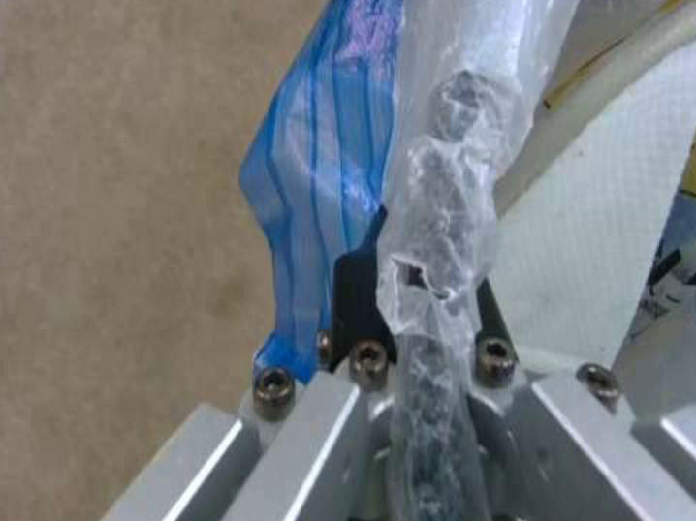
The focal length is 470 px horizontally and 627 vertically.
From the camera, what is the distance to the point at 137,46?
0.562 metres

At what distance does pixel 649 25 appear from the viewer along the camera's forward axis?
155mm

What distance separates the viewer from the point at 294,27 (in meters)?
0.601

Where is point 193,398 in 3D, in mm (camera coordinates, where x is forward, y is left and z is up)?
(431, 140, -94)

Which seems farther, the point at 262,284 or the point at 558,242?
the point at 262,284

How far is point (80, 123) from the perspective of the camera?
1.696 ft

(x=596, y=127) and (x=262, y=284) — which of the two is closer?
(x=596, y=127)

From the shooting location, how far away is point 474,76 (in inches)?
4.32

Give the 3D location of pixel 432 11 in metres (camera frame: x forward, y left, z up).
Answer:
(0.125, -0.023, 0.050)

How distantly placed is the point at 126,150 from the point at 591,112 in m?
0.480

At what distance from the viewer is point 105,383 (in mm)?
426

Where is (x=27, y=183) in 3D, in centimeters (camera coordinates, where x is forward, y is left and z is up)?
(48.5, 33.0, 6.0)

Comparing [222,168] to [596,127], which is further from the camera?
[222,168]

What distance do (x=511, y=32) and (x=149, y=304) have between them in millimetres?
422

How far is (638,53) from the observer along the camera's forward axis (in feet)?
0.507

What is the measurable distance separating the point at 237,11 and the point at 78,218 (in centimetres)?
27.4

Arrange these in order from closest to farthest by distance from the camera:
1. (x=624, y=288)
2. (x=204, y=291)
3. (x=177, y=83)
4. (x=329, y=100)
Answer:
(x=329, y=100), (x=624, y=288), (x=204, y=291), (x=177, y=83)

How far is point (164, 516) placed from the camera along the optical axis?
2.77 inches

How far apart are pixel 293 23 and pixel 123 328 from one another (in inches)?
13.69

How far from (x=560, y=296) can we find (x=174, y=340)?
0.364 metres

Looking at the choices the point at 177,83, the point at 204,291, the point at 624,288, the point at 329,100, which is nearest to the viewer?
the point at 329,100

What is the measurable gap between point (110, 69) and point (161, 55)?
5.7cm

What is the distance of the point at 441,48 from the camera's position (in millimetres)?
115
